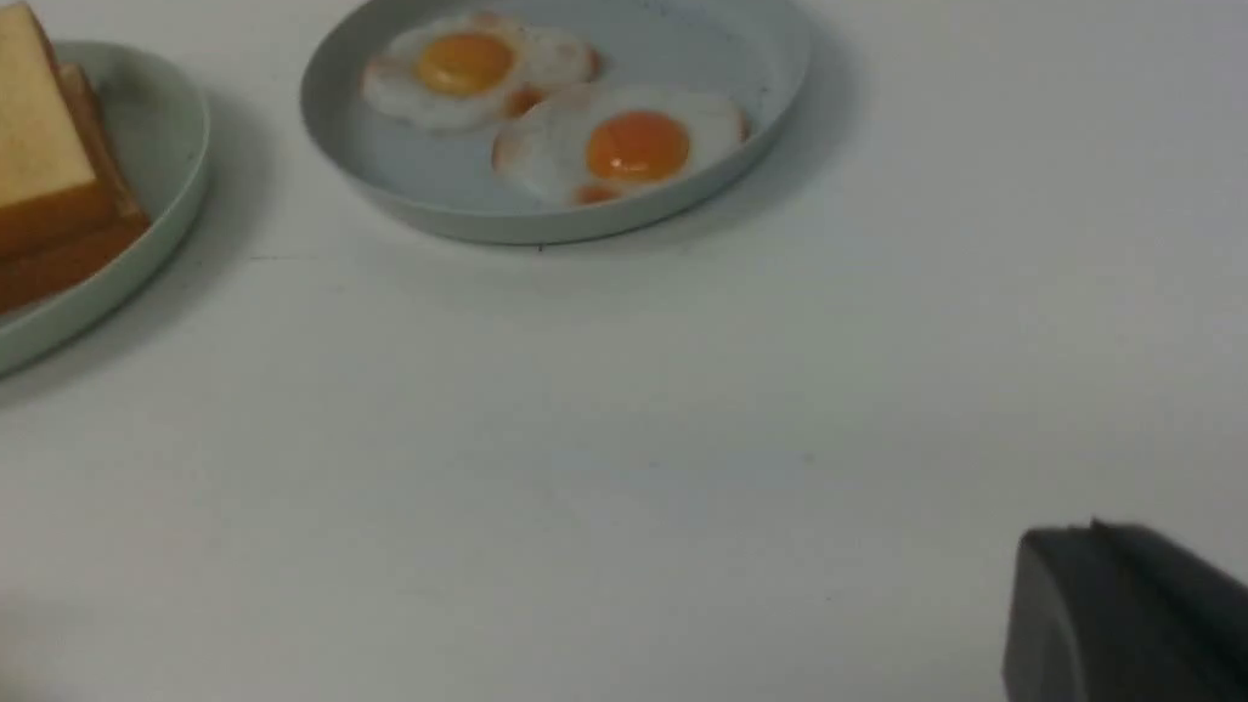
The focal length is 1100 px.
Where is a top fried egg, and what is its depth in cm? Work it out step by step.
Pixel: (469, 67)
Edges: (364, 99), (580, 37)
Size in pixels = √((580 - 364)² + (99 - 37)²) = 225 px
Actual size ≈ 8.8 cm
Distance from the camera = focal length · actual size / size in pixels = 1100 · 8.8 / 225 = 43.0 cm
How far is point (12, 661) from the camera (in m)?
0.271
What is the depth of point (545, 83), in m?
0.420
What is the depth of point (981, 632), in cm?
25.7
